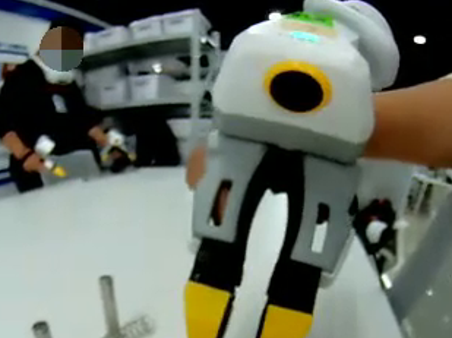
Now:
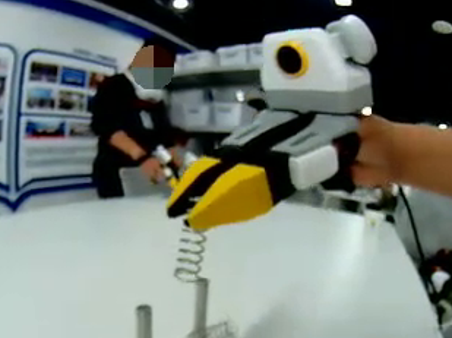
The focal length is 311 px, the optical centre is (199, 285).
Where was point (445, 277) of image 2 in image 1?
[382, 226]
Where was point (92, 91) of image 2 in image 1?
[2, 82]
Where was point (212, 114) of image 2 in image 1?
[129, 89]
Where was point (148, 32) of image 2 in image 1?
[59, 14]
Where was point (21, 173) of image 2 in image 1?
out of view
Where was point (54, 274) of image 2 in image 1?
out of view
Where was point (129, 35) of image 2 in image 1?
[38, 20]
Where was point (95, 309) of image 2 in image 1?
[9, 323]
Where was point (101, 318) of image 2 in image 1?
[15, 332]
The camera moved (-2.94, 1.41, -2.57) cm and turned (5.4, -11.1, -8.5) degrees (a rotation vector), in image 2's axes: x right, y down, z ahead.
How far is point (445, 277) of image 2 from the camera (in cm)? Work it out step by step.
Same point in image 1: (382, 226)
Lens distortion: too large to triangulate
Estimated depth ~ 76.1 cm
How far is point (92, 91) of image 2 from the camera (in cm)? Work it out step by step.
Same point in image 1: (2, 82)
Lens distortion: too large to triangulate
Estimated depth ~ 210.9 cm
